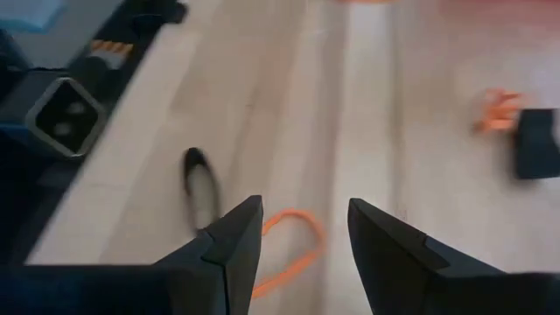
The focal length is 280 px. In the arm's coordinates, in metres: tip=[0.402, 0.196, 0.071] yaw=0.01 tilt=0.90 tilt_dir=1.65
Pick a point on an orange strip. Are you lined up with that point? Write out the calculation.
Orange strip: at (281, 279)
Where the gripper would land if it went straight down: (310, 252)
Gap right in the picture ≈ -0.018 m
Gap up in the picture ≈ -0.015 m
Picture right, in the arm's axes = (cos(yaw), sin(yaw)) = (cos(0.01), sin(0.01)) = (1.000, 0.010)
Picture up, in the arm's axes = (-sin(yaw), cos(yaw)) = (-0.010, 1.000)
Move = gap right * picture right + gap up * picture up = -0.018 * (1.000, 0.010) + (-0.015) * (-0.010, 1.000) = (-0.018, -0.015) m
Target = tip + move = (0.402, 0.196) + (-0.018, -0.015) = (0.384, 0.181) m
Length of the move = sqrt((-0.018)^2 + (-0.015)^2) = 0.023 m
Lined up (within 0.02 m)? 0.023 >= 0.02, so no
